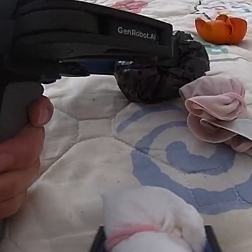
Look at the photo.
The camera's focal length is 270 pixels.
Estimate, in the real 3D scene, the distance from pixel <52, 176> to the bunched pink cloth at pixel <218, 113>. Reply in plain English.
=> It's about 0.110 m.
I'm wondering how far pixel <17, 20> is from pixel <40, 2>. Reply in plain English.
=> I'd say 0.012 m.
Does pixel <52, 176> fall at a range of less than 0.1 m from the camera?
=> No
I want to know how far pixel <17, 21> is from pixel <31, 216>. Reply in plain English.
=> Best guess: 0.102 m.
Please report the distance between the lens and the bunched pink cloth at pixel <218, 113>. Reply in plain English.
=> Somewhere near 0.158 m.
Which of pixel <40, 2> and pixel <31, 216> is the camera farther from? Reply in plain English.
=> Pixel <31, 216>, it's more distant.
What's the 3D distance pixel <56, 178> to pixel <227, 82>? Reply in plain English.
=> Estimated: 0.129 m.
